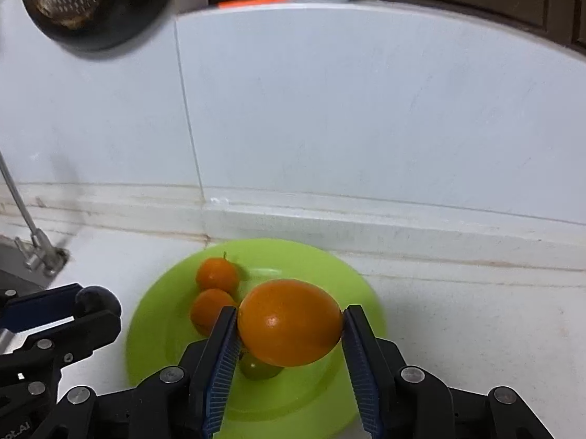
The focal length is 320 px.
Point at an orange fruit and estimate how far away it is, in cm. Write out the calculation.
Location: (287, 321)
Endpoints: (238, 323), (342, 323)
Apparent size = 342 - 238 = 104 px
Actual size ≈ 3.6 cm
Distance from the camera = focal length × actual size / apparent size = 320 × 3.6 / 104 = 11.1 cm
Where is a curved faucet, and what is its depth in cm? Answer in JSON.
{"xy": [44, 253], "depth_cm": 33.0}
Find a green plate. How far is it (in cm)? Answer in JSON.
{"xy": [282, 416], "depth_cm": 20.2}
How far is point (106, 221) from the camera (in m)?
0.390
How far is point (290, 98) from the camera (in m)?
0.267
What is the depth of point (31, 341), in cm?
10.0
